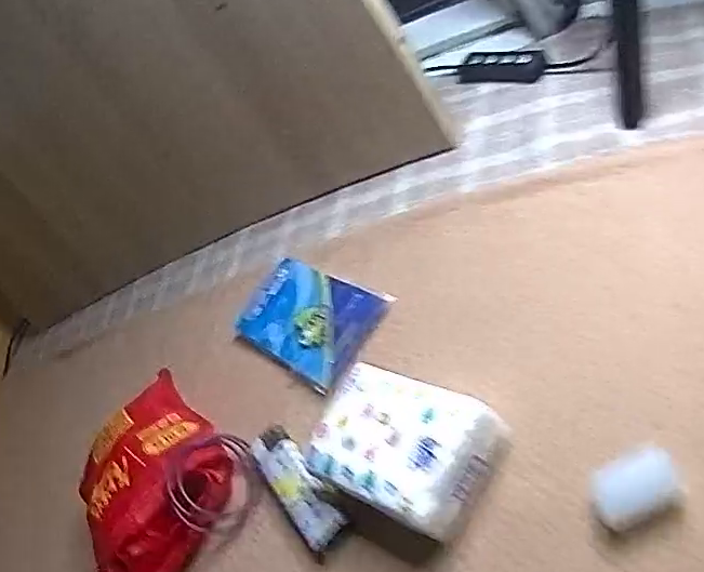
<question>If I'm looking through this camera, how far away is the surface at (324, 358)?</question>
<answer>approximately 350 millimeters</answer>
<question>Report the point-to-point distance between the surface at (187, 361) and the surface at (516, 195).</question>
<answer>approximately 247 millimeters</answer>
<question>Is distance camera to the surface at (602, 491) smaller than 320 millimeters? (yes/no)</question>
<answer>yes</answer>
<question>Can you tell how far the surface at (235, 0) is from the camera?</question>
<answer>approximately 381 millimeters</answer>
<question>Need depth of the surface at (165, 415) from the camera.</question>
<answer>approximately 371 millimeters</answer>
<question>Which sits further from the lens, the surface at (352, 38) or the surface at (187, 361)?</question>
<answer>the surface at (187, 361)</answer>
